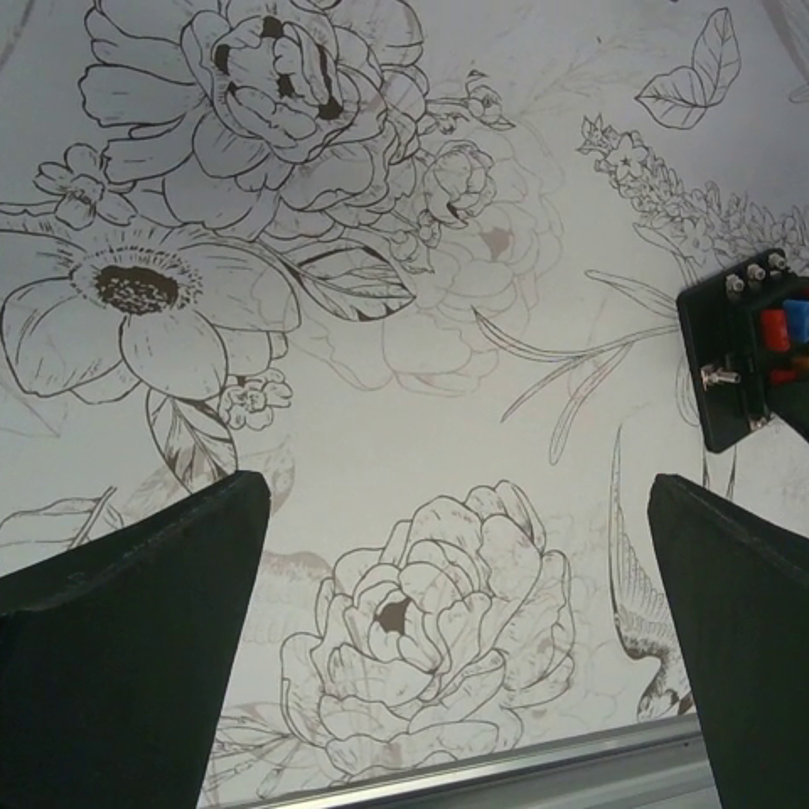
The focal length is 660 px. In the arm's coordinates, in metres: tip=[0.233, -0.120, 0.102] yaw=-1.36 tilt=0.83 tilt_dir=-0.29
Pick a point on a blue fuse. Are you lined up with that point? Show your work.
Blue fuse: pixel (798, 310)
Where the gripper would land if lowered straight down: (318, 414)
Error right in the picture ≈ 0.214 m
Error up in the picture ≈ 0.035 m
Picture right, in the arm's axes = (cos(yaw), sin(yaw)) = (cos(-1.36), sin(-1.36)) = (0.209, -0.978)
Picture up, in the arm's axes = (-sin(yaw), cos(yaw)) = (0.978, 0.209)
Move = error right × picture right + error up × picture up = 0.214 × (0.209, -0.978) + 0.035 × (0.978, 0.209) = (0.079, -0.202) m
Target = tip + move = (0.233, -0.120) + (0.079, -0.202) = (0.312, -0.322) m
Distance to move = √(0.079² + (-0.202)²) = 0.217 m
Lined up (within 0.02 m)? 0.217 ≥ 0.02, so no
